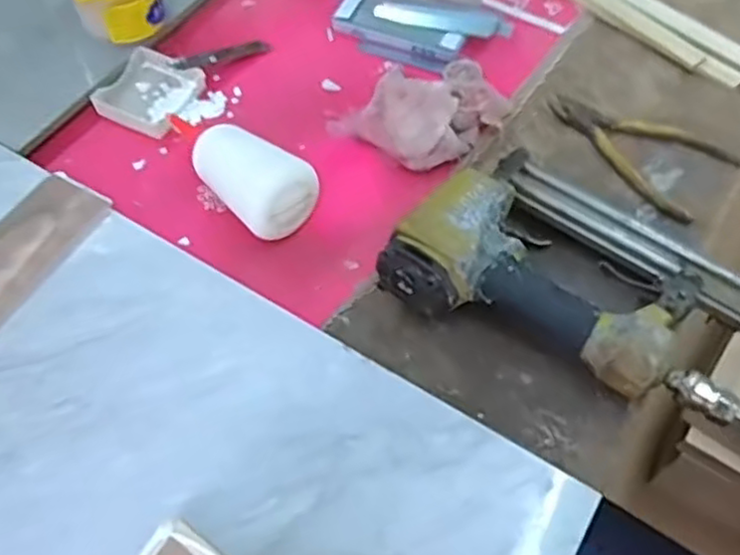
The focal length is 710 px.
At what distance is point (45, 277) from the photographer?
1.679ft

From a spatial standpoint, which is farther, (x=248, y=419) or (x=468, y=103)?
(x=468, y=103)

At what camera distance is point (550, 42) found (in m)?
0.663

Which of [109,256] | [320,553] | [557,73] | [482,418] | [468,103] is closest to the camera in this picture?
[320,553]

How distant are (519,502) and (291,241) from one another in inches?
10.07

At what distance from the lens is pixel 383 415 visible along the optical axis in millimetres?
460

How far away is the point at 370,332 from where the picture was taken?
509 millimetres

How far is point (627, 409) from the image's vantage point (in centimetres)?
46.9

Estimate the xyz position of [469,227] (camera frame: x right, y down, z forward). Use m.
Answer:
(0.068, -0.034, 0.478)

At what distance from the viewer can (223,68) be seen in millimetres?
659

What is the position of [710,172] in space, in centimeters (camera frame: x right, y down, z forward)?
(28.0, -8.6, 58.0)

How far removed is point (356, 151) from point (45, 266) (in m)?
0.258

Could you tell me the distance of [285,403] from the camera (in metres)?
0.464

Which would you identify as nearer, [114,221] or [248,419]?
[248,419]

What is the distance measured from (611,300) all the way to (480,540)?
205 mm

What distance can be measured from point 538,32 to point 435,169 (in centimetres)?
20.0

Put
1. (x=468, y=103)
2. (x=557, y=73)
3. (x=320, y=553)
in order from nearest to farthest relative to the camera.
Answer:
(x=320, y=553) < (x=468, y=103) < (x=557, y=73)

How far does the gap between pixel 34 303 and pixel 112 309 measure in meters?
0.058

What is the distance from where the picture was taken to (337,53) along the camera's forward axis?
66.6cm

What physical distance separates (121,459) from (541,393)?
27.6 centimetres

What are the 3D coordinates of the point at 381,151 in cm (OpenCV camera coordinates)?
(1.0, -10.5, 59.1)

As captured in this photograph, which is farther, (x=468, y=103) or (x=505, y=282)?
(x=468, y=103)

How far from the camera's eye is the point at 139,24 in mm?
623
